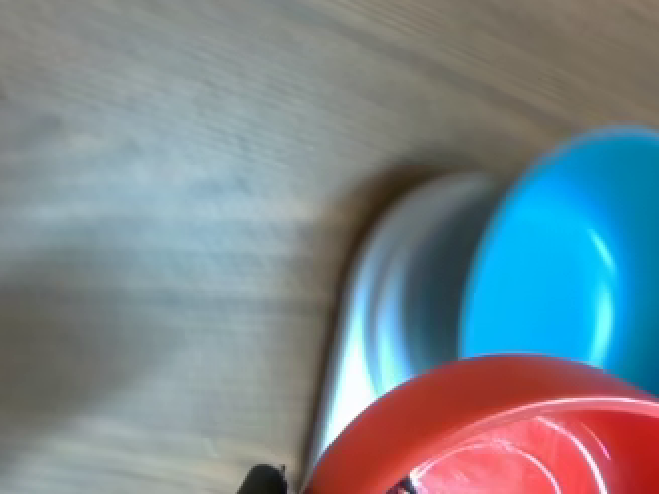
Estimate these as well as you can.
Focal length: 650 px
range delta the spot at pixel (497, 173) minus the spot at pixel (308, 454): 0.049 m
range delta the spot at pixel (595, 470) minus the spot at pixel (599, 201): -0.210 m
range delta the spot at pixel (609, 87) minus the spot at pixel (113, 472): 0.127 m
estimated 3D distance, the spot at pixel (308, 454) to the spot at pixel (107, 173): 0.161 m
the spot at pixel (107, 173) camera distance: 0.272 m
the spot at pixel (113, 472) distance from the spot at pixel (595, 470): 0.228 m
